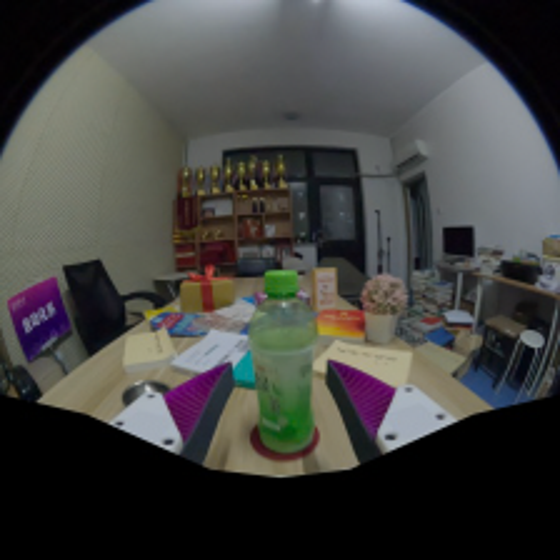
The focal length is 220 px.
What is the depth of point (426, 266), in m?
3.051
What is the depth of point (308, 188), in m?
3.326
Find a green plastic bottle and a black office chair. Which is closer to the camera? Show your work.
Green plastic bottle: pixel (286, 371), depth ~ 15.5 cm
Black office chair: pixel (106, 303), depth ~ 115.3 cm
Comparison: 15.5 < 115.3
Closer: green plastic bottle
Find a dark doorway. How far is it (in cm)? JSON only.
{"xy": [333, 201], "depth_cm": 337.9}
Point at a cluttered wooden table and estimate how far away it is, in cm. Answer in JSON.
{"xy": [113, 376], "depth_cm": 30.9}
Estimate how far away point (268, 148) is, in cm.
315.5
